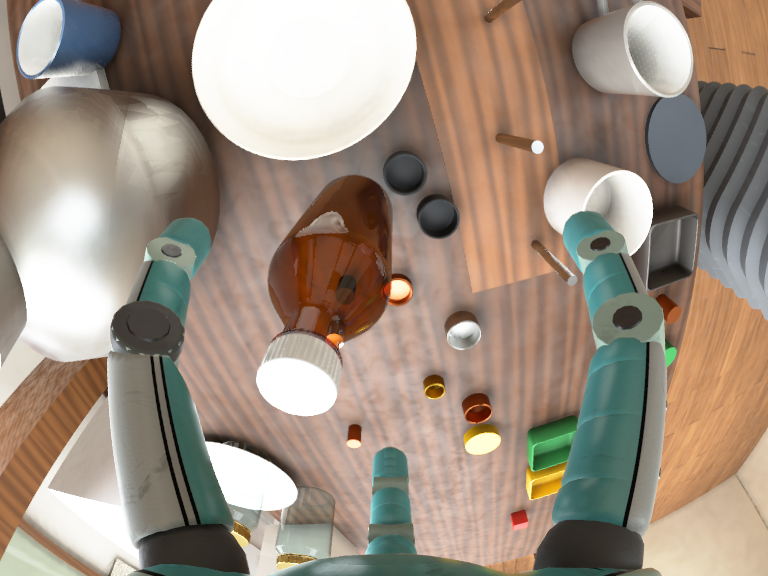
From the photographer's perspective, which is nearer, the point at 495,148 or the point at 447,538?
the point at 495,148

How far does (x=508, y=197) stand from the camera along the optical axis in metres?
0.336

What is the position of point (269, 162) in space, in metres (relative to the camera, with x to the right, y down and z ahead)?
(-0.113, -0.124, 0.321)

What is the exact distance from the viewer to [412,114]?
0.302m

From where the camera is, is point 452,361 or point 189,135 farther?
point 452,361

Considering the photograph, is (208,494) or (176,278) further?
(176,278)

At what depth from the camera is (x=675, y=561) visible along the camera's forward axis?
2.184 m

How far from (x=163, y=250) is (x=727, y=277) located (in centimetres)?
80.7

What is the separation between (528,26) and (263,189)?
311 millimetres

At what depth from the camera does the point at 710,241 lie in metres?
0.419

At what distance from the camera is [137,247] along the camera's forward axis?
0.204 m

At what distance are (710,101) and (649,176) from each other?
44.3 centimetres

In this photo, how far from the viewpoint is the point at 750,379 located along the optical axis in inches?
63.94

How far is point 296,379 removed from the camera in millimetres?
132

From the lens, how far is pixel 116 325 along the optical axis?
0.198 ft

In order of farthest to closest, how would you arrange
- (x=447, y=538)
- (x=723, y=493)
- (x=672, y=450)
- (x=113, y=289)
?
(x=723, y=493)
(x=672, y=450)
(x=447, y=538)
(x=113, y=289)

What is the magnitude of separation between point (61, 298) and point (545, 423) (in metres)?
0.622

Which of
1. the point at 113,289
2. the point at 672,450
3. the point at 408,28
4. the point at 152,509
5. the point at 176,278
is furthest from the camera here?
the point at 672,450

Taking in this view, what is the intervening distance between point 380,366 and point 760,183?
2.188 feet

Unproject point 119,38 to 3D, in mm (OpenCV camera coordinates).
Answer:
(-288, -271, 238)

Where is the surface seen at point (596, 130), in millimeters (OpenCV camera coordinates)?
(224, -166, 300)

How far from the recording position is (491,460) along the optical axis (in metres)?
0.543

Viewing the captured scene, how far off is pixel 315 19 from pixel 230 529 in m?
0.352
